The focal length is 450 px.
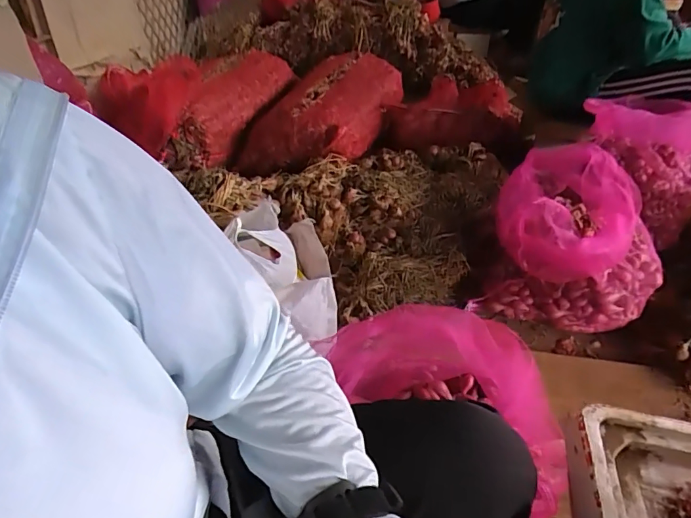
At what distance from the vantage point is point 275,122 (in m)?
1.399

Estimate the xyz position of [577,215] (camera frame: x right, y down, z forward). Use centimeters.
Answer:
(54.7, -10.3, 106.1)

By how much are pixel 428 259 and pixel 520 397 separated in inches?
19.56

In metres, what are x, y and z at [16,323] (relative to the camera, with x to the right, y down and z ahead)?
(-0.129, 0.025, 0.176)

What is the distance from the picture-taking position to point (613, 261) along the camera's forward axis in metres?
0.898

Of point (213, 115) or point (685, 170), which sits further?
point (213, 115)

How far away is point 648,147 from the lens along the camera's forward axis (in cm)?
107.2

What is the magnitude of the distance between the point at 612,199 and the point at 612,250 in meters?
0.188

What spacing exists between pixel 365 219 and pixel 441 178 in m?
0.304

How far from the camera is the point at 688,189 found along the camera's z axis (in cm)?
109.3

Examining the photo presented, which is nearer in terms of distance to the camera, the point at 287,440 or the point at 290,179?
the point at 287,440

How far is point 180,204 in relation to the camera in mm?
264

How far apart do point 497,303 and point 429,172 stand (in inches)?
18.63

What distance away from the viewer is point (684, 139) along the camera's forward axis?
1.111 m

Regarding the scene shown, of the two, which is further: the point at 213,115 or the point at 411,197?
the point at 213,115

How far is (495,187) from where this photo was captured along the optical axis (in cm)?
128.3

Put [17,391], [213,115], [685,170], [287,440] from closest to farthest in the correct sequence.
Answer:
[17,391], [287,440], [685,170], [213,115]

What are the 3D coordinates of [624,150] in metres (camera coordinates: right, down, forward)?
(0.730, -0.284, 1.177)

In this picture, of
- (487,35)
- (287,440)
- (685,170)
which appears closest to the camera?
(287,440)

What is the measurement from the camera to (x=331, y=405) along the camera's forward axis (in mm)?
340

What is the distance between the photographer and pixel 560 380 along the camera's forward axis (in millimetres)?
997

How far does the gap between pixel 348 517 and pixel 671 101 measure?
56.77 inches

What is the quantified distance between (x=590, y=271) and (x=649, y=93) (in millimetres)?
690
